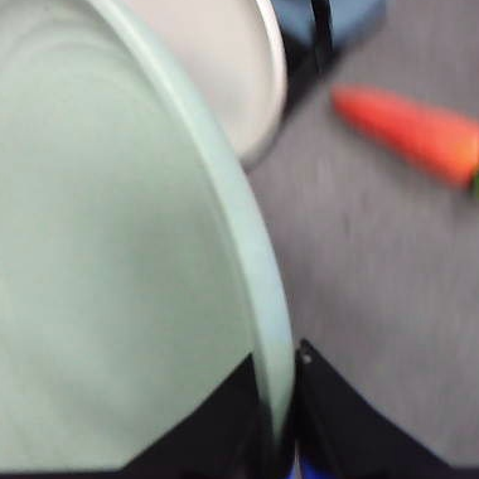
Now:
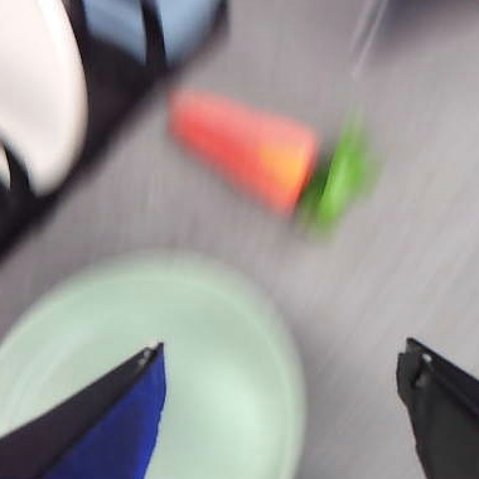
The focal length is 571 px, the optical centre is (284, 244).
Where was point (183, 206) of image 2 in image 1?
[354, 179]
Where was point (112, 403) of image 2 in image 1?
on the gripper
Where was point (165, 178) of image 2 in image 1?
[334, 152]
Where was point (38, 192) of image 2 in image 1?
hidden
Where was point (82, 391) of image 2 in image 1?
on the gripper
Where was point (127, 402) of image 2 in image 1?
on the gripper
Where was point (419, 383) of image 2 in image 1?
on the gripper
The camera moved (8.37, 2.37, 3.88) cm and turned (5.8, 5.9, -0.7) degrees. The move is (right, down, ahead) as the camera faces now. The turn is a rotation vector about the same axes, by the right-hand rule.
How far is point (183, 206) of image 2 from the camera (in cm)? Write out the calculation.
In image 1: (354, 179)
Lens distortion: small
With the camera's turn undone = (354, 179) rotated by (-5.8, -5.9, 0.7) degrees = (295, 238)
Parallax in x = 295 − 183 = 112 px
Pixels from centre = 295 − 284 = 11 px
Depth = (focal length × move right − pixels from centre × move ahead) / parallax = (571 × 8.37 − 11 × 3.88) / 112 = (4779.27 − 42.68) / 112 = 4736.59 / 112 = 42.3 cm
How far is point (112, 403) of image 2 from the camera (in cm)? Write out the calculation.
In image 1: it moves with the camera, so can't triangulate
Depth ≈ 9.9 cm
